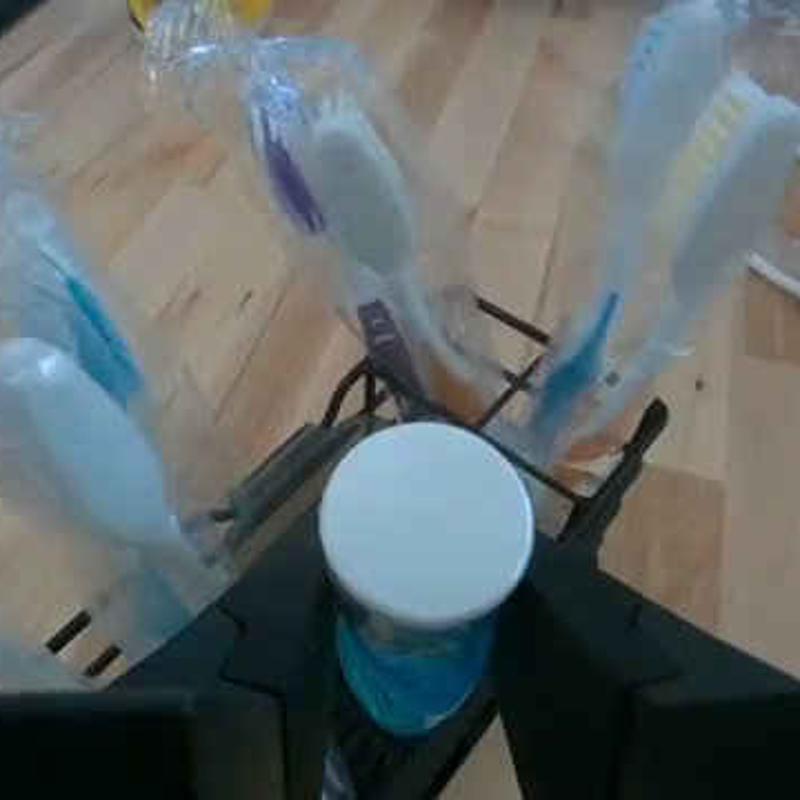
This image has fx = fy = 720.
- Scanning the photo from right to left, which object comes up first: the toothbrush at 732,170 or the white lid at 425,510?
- the toothbrush
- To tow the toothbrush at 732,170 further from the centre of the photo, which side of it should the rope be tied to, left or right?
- right
